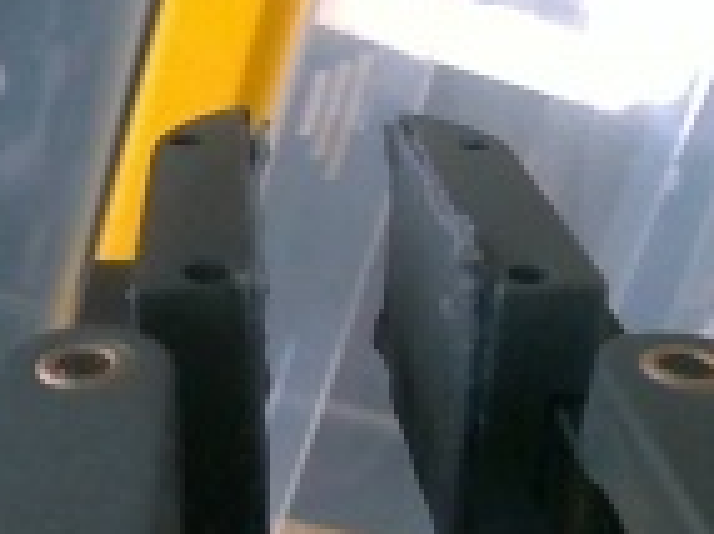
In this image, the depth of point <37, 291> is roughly 5.3in.
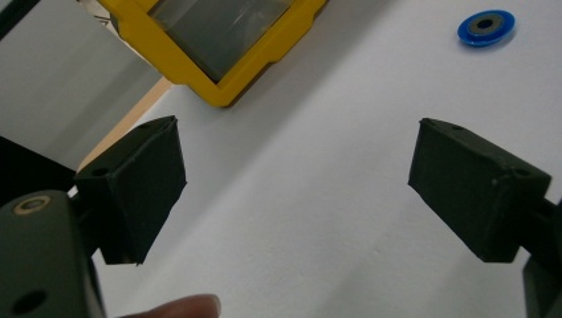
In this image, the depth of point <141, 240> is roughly 3.0in.
